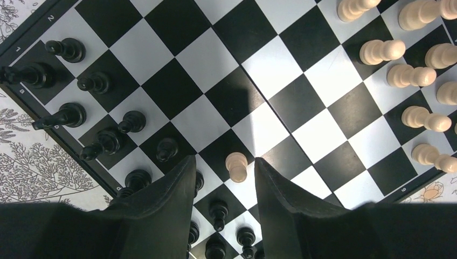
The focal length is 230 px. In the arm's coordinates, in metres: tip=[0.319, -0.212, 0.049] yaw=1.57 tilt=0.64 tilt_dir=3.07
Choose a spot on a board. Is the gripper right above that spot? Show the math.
Board: at (242, 74)
Going straight down, the gripper lands at: (225, 148)
Offset right in the picture ~ 0.012 m
Offset up in the picture ~ 0.055 m
Picture right, in the arm's axes = (cos(yaw), sin(yaw)) = (cos(1.57), sin(1.57)) = (0.001, 1.000)
Picture up, in the arm's axes = (-sin(yaw), cos(yaw)) = (-1.000, 0.001)
Move = offset right * picture right + offset up * picture up = 0.012 * (0.001, 1.000) + 0.055 * (-1.000, 0.001) = (-0.055, 0.012) m
New position = tip + move = (0.319, -0.212) + (-0.055, 0.012) = (0.264, -0.200) m
Length of the move = sqrt((-0.055)**2 + 0.012**2) = 0.056 m
Lined up (within 0.02 m)? 0.056 >= 0.02, so no
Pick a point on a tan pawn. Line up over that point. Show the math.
Tan pawn: at (378, 50)
Going straight down, the gripper lands at: (225, 148)
Offset right in the picture ~ 0.098 m
Offset up in the picture ~ 0.070 m
Picture right, in the arm's axes = (cos(yaw), sin(yaw)) = (cos(1.57), sin(1.57)) = (0.001, 1.000)
Picture up, in the arm's axes = (-sin(yaw), cos(yaw)) = (-1.000, 0.001)
Move = offset right * picture right + offset up * picture up = 0.098 * (0.001, 1.000) + 0.070 * (-1.000, 0.001) = (-0.070, 0.098) m
New position = tip + move = (0.319, -0.212) + (-0.070, 0.098) = (0.249, -0.114) m
Length of the move = sqrt((-0.070)**2 + 0.098**2) = 0.120 m
Already lined up (within 0.02 m)? 0.120 >= 0.02, so no
